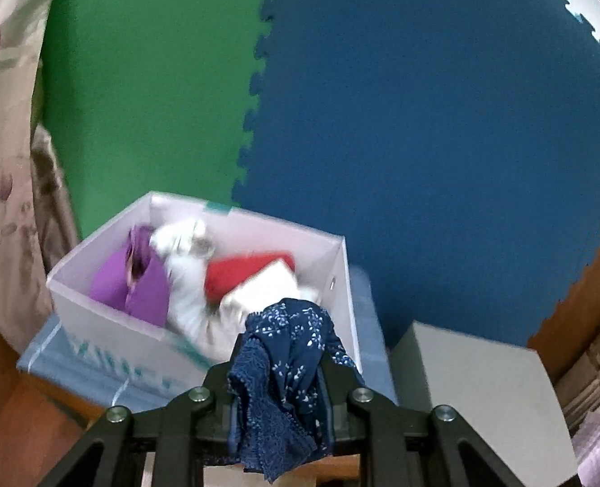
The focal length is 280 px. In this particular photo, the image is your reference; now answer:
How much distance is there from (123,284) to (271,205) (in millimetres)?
327

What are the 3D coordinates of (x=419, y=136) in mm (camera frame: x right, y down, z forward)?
(202, -182, 409)

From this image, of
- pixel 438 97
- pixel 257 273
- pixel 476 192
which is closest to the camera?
pixel 257 273

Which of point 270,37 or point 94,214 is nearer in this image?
point 270,37

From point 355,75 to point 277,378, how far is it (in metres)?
0.43

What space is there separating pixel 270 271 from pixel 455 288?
46.6cm

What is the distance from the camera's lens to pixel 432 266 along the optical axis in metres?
0.53

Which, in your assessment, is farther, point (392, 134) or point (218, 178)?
point (218, 178)

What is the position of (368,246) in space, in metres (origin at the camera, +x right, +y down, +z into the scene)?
(0.132, 0.005, 0.524)

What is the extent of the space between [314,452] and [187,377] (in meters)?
0.16

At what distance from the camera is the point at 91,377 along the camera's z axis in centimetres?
20.4

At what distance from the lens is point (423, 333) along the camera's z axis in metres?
0.49

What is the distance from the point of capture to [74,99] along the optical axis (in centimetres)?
39.8

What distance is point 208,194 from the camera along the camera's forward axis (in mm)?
499

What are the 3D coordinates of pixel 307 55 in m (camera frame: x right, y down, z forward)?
(0.017, -0.296, 0.361)

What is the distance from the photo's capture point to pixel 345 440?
5.9 cm

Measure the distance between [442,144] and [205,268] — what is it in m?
0.42

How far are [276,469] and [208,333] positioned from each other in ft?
0.78

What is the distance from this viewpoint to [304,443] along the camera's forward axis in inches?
2.89

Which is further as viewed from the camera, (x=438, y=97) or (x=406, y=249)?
(x=406, y=249)

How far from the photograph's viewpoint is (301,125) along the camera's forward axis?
427 millimetres

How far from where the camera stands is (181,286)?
0.28 metres

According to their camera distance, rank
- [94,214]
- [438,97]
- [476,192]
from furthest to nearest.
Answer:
[94,214] → [476,192] → [438,97]
